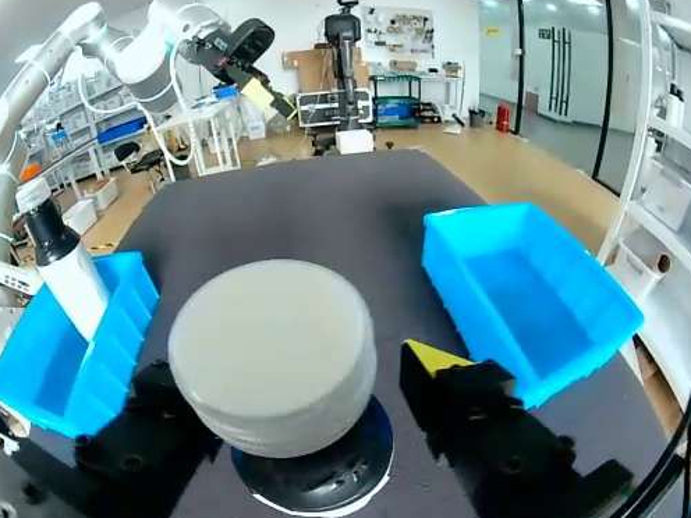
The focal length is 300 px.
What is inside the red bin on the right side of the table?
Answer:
The bin is blue, and it's empty.
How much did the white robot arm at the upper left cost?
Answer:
The photo can't show what the robot arm cost.
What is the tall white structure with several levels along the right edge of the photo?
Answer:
It is a shelving rack.
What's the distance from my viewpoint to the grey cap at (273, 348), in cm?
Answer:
Roughly 6.3 centimetres.
